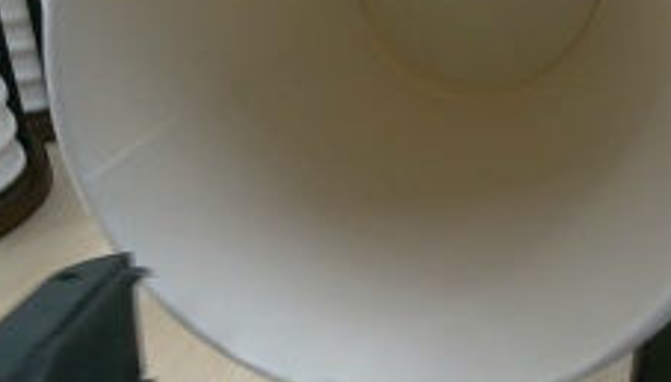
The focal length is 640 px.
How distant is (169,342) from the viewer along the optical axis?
0.214m

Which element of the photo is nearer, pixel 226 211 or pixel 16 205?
pixel 226 211

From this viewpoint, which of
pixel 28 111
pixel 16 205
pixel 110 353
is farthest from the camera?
pixel 28 111

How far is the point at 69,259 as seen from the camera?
9.88 inches

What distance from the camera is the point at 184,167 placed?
9.8 cm

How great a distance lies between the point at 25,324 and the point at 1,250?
8.14 inches

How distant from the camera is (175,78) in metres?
0.097

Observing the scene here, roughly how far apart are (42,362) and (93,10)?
0.052m

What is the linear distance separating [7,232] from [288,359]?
20.2 centimetres

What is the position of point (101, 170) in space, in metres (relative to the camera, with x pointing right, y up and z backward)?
(-0.032, 0.003, -0.087)

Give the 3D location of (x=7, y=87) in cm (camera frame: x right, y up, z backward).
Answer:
(-14.1, 4.4, -27.8)

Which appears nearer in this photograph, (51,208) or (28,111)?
(51,208)

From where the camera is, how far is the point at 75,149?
96 mm

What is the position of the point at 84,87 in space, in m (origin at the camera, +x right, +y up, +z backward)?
(-0.038, 0.015, -0.098)

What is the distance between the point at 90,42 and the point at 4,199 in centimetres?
19.5

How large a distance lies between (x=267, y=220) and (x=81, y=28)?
4.0cm

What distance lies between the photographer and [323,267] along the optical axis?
0.105 meters

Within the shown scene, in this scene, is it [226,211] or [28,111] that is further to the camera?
[28,111]

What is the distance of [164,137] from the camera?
95mm

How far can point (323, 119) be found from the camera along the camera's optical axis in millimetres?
125

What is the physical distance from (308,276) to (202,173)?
23 millimetres

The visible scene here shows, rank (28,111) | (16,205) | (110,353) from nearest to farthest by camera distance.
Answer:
(110,353) < (16,205) < (28,111)

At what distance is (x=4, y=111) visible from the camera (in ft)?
0.884
